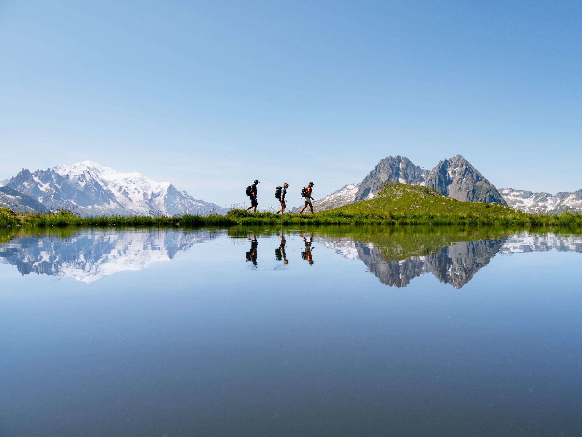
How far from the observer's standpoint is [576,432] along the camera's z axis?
9.29ft

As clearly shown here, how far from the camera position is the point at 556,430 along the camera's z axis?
112 inches

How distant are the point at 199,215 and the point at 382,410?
106 feet

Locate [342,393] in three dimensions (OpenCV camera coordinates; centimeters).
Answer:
(50, 170, 336)

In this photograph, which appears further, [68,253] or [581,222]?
[581,222]

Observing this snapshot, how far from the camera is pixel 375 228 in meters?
30.7

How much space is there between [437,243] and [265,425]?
16078 millimetres

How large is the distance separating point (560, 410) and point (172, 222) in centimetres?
3292

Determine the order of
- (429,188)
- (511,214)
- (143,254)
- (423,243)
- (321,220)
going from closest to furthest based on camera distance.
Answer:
(143,254) < (423,243) < (321,220) < (511,214) < (429,188)

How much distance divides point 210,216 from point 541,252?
2654cm

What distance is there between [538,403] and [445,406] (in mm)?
875

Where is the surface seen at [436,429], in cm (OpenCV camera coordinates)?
(120, 174, 286)

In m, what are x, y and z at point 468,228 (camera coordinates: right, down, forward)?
(16.49, 0.96, 32.19)

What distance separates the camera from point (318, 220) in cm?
3588

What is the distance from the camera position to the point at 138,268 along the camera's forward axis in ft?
33.4

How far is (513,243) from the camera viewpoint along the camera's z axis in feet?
58.7

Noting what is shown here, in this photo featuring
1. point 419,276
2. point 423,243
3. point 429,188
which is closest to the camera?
point 419,276

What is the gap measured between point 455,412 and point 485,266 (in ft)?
29.1

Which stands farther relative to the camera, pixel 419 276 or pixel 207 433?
pixel 419 276

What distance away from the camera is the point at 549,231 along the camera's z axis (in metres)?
29.5

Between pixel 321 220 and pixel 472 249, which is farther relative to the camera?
pixel 321 220

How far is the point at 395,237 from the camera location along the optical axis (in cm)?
2142

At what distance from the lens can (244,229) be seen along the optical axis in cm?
2847
